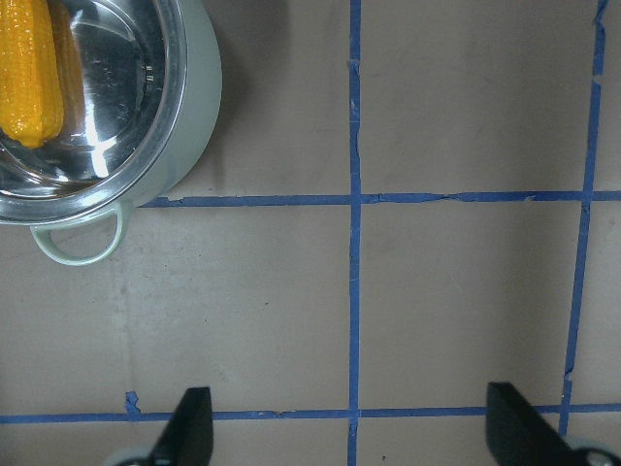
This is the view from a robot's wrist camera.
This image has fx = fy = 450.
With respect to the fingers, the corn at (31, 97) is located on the left.
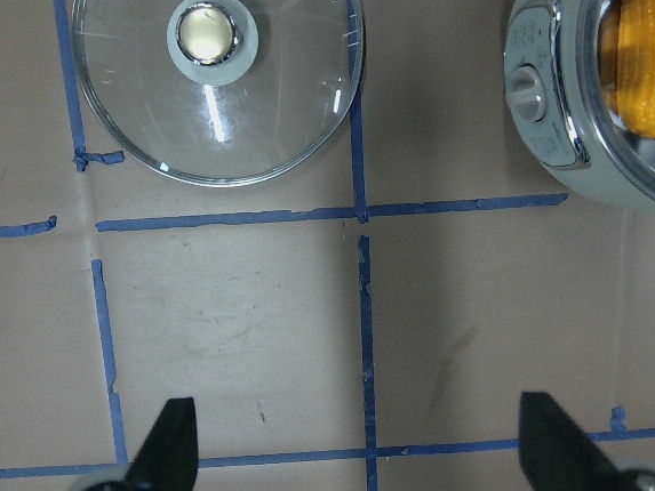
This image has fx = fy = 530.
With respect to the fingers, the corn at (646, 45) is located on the right.
